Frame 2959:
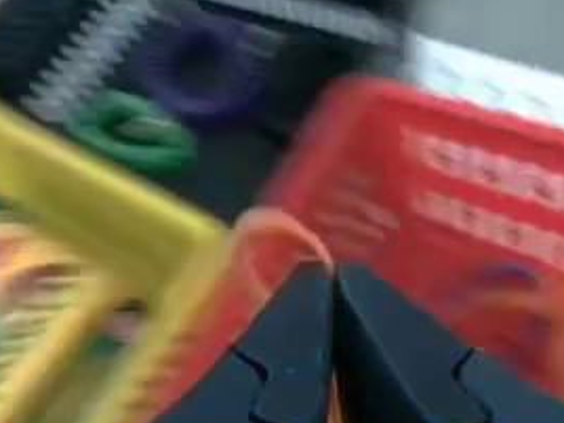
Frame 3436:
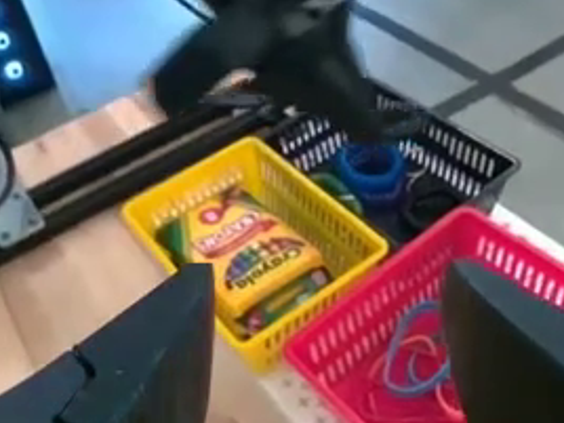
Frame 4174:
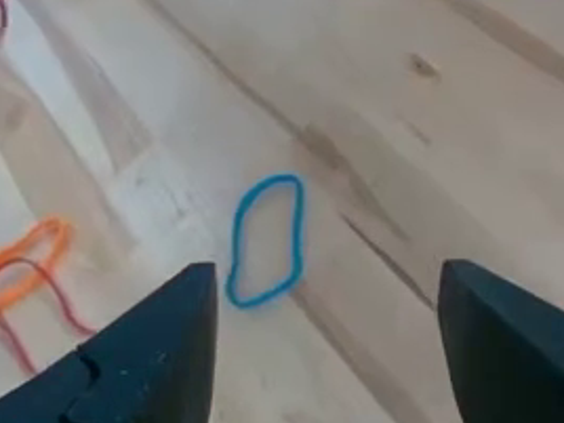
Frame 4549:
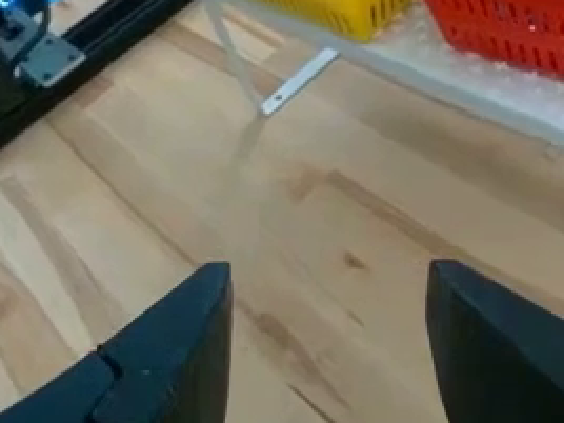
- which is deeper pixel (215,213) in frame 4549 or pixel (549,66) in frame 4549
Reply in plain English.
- Pixel (215,213) in frame 4549 is more distant.
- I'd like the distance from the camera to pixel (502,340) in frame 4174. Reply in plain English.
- Its depth is about 85 millimeters.
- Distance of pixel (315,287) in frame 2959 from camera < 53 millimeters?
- nope
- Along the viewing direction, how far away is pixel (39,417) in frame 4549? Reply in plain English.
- Its depth is about 60 millimeters.
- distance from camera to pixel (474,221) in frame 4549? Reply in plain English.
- Maybe 434 millimeters.
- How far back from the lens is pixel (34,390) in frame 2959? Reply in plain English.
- 199 millimeters.
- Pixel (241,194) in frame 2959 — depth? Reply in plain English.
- Roughly 250 millimeters.
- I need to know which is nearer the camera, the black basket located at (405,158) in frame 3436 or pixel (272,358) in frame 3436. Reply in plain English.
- The closer one is pixel (272,358) in frame 3436.
